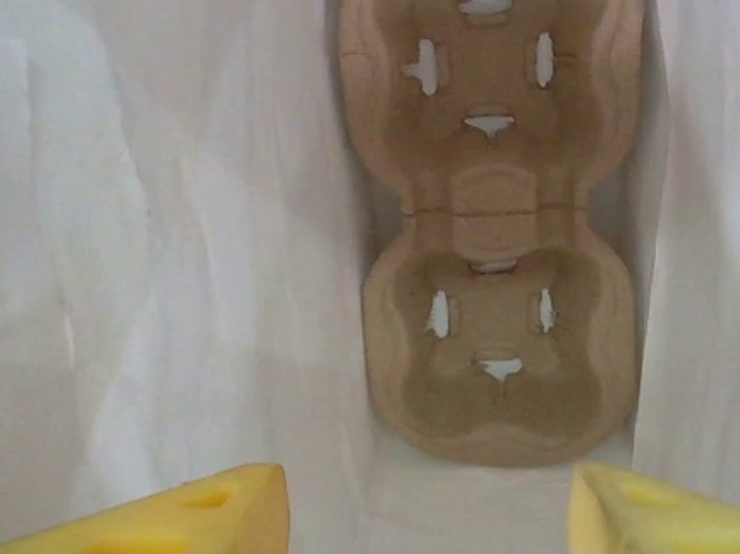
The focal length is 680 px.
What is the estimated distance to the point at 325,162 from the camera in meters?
0.235

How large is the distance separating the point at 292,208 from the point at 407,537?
4.93 inches

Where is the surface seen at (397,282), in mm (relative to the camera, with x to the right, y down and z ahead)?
(11, 2, 273)

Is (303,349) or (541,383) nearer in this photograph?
(303,349)

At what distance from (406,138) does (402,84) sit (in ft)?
0.068

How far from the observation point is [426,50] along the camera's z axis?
27.6cm

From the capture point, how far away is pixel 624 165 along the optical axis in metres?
0.263

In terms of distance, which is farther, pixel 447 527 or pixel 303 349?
pixel 447 527

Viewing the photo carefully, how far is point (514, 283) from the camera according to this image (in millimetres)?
301

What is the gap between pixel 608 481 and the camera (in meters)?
0.082

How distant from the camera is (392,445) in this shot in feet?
0.959

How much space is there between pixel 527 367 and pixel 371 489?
93mm

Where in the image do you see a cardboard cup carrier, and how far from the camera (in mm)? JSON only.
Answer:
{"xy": [491, 180], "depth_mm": 252}

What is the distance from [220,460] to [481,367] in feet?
0.607

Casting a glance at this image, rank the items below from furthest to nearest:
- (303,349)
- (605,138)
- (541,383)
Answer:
(541,383), (605,138), (303,349)

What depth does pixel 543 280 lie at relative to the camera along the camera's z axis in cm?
29.4

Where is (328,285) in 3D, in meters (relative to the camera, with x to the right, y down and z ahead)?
(-0.014, 0.003, 0.233)

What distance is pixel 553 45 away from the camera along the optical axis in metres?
0.265
